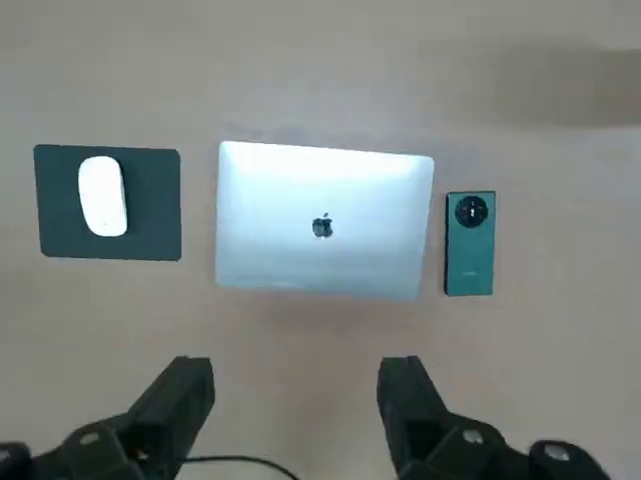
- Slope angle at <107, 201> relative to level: 7°
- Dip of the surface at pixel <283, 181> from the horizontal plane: 0°
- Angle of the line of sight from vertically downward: 9°
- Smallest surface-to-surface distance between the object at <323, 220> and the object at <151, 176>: 2.1 in
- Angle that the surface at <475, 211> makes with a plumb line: 90°
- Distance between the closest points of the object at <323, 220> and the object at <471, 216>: 1.1 in
